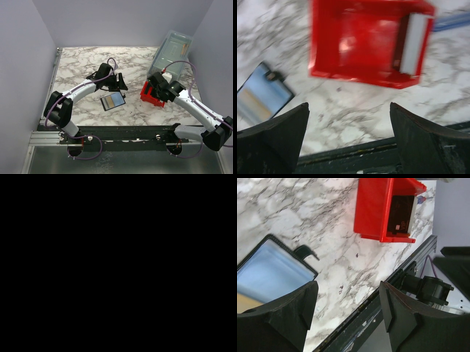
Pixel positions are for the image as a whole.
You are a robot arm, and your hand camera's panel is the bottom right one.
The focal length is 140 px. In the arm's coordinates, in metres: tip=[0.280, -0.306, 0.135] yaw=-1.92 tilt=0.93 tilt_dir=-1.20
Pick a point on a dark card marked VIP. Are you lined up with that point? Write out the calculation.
Dark card marked VIP: pixel (401, 214)
Spot straight below the gripper: (300, 263)
Gap right in the image ≈ 0.250 m
Gap up in the image ≈ 0.079 m
Image right, in the arm's axes = (cos(yaw), sin(yaw)) = (cos(-1.92), sin(-1.92)) = (-0.342, -0.940)
Image up, in the arm's axes = (-sin(yaw), cos(yaw)) = (0.940, -0.342)
Move = gap right · image right + gap up · image up = 0.250 · (-0.342, -0.940) + 0.079 · (0.940, -0.342) = (-0.011, -0.262) m
New position = tip + move = (0.280, -0.306) + (-0.011, -0.262) = (0.269, -0.568) m
Length of the move = √((-0.011)² + (-0.262)²) = 0.262 m
Lined up (within 0.02 m)? 0.262 ≥ 0.02, so no
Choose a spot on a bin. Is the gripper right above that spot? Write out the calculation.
Bin: pixel (373, 210)
Spot straight below the gripper: (300, 263)
Gap right in the image ≈ 0.119 m
Gap up in the image ≈ 0.080 m
Image right, in the arm's axes = (cos(yaw), sin(yaw)) = (cos(-1.92), sin(-1.92)) = (-0.342, -0.940)
Image up, in the arm's axes = (-sin(yaw), cos(yaw)) = (0.940, -0.342)
Move = gap right · image right + gap up · image up = 0.119 · (-0.342, -0.940) + 0.080 · (0.940, -0.342) = (0.035, -0.139) m
New position = tip + move = (0.280, -0.306) + (0.035, -0.139) = (0.315, -0.445) m
Length of the move = √(0.035² + (-0.139)²) = 0.143 m
Lined up (within 0.02 m)? 0.143 ≥ 0.02, so no
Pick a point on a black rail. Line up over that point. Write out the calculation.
Black rail: pixel (368, 317)
Spot straight below the gripper: (300, 263)
Gap right in the image ≈ 0.198 m
Gap up in the image ≈ -0.217 m
Image right, in the arm's axes = (cos(yaw), sin(yaw)) = (cos(-1.92), sin(-1.92)) = (-0.342, -0.940)
Image up, in the arm's axes = (-sin(yaw), cos(yaw)) = (0.940, -0.342)
Move = gap right · image right + gap up · image up = 0.198 · (-0.342, -0.940) + (-0.217) · (0.940, -0.342) = (-0.272, -0.112) m
New position = tip + move = (0.280, -0.306) + (-0.272, -0.112) = (0.008, -0.418) m
Length of the move = √((-0.272)² + (-0.112)²) = 0.294 m
Lined up before moving (within 0.02 m)? 0.294 ≥ 0.02, so no
